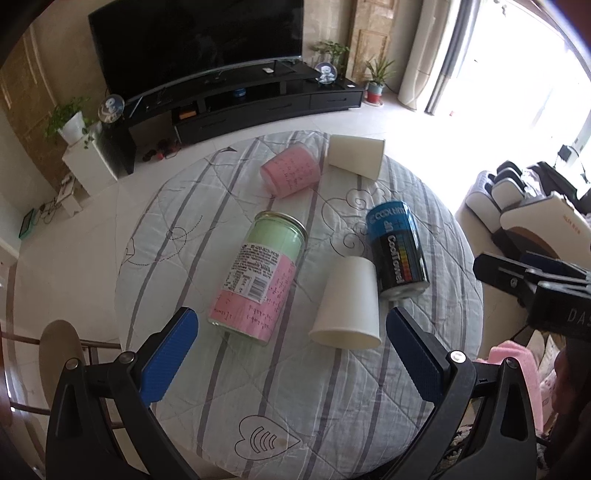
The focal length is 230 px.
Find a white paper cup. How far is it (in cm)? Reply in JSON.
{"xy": [349, 301], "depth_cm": 20.4}
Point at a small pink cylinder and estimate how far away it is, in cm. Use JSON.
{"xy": [290, 171], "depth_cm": 29.5}
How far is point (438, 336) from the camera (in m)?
0.237
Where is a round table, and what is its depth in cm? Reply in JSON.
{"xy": [388, 403], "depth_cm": 19.9}
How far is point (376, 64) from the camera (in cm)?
164.4
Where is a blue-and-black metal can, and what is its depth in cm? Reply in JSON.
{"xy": [397, 251], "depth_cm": 23.4}
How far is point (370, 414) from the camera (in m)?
0.193
